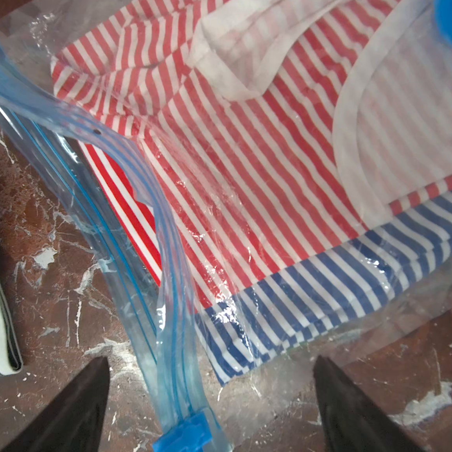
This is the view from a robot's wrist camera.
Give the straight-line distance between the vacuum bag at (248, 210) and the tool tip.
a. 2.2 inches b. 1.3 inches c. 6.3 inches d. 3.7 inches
d.
